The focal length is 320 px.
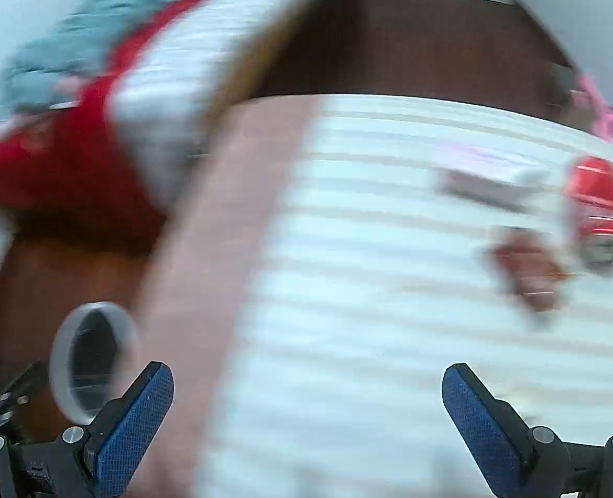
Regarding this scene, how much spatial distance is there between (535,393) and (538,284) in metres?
0.096

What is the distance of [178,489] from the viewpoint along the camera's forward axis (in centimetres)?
22.4

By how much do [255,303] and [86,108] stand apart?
0.590 m

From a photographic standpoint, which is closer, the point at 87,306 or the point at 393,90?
the point at 87,306

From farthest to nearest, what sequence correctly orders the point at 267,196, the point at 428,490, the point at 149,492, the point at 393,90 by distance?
the point at 393,90, the point at 267,196, the point at 149,492, the point at 428,490

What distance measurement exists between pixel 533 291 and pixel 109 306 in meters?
0.659

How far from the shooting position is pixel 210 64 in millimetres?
504

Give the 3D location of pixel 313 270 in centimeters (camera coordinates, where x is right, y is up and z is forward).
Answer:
(0.6, -2.1, 30.7)

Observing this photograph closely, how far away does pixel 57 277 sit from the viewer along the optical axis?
1.011 meters

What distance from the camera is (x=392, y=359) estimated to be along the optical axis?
0.828 feet

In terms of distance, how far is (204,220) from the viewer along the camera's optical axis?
14.40 inches

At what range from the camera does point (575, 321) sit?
8.84 inches

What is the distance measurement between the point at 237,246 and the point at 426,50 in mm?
1459

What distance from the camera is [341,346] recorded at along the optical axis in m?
0.267

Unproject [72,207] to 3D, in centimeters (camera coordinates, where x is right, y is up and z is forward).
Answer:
(-71.3, 14.1, 79.9)

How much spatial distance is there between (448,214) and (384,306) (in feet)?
0.390

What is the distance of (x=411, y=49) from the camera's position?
49.74 inches

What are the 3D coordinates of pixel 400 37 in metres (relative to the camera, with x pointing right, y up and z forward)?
(0.467, 1.080, 1.338)

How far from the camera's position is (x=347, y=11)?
1599 millimetres

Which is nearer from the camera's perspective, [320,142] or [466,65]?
[320,142]

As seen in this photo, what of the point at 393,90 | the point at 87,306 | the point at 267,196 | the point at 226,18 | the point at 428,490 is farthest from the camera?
the point at 393,90

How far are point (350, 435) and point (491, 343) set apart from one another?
144 mm

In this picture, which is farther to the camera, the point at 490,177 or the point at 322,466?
the point at 490,177
